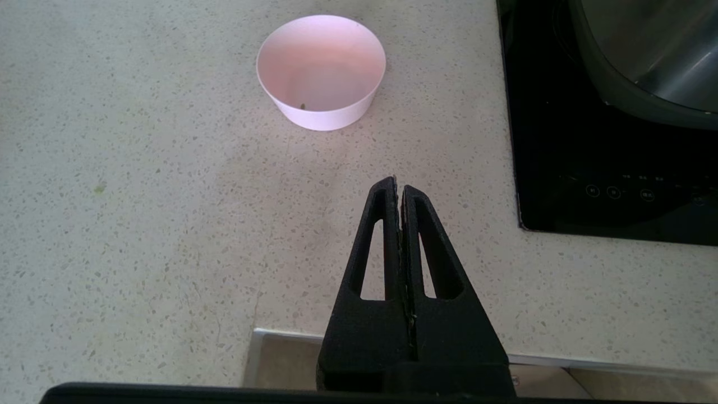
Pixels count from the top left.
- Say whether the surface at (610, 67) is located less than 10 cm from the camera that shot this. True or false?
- False
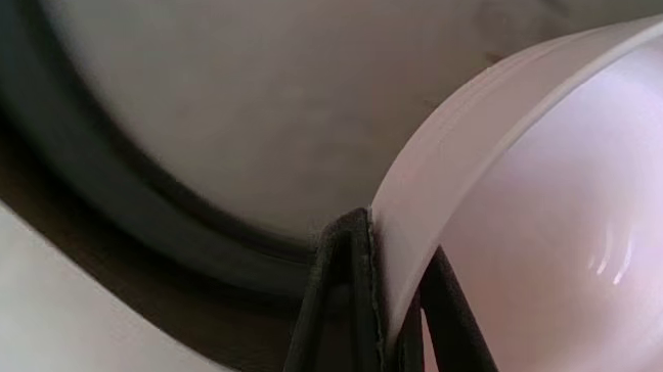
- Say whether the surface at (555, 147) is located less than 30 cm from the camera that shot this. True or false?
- True
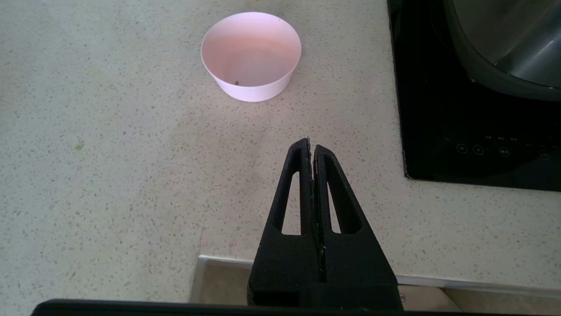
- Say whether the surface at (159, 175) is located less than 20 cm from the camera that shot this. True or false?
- False
